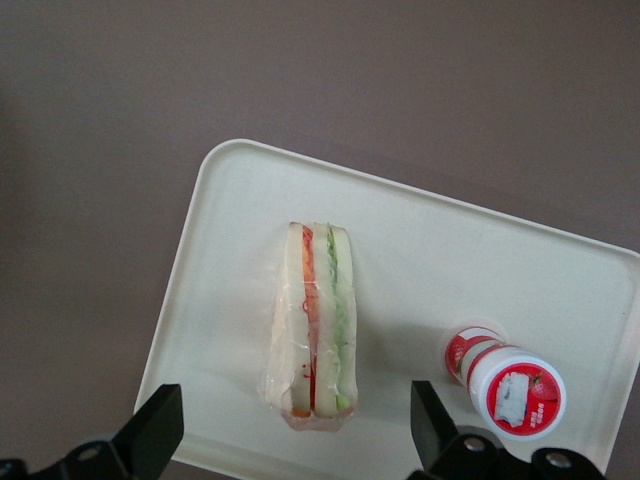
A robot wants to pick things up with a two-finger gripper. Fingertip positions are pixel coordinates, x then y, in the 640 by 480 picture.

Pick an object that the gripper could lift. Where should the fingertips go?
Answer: [[464, 423], [537, 339]]

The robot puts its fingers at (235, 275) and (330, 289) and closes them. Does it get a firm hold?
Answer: No

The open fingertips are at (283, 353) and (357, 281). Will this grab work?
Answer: No

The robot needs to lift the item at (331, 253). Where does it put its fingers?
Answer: [[268, 313], [372, 322]]

